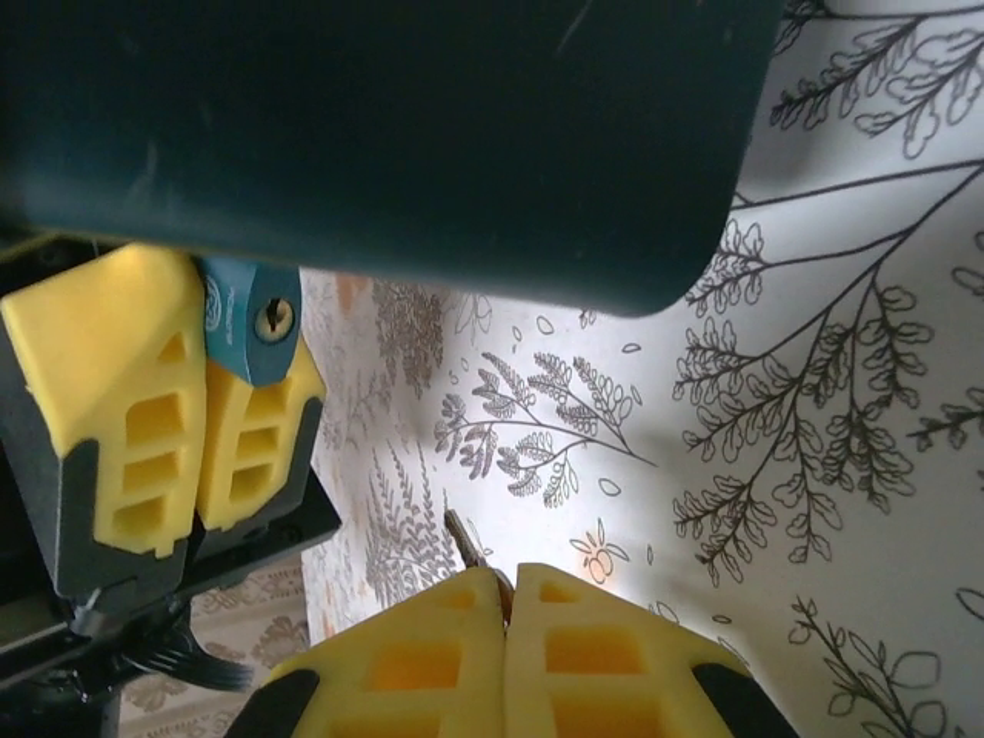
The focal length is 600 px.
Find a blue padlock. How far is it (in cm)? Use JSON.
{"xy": [251, 299], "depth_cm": 10.5}
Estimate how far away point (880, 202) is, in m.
0.063
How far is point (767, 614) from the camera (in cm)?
8.1
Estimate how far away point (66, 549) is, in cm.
11.1
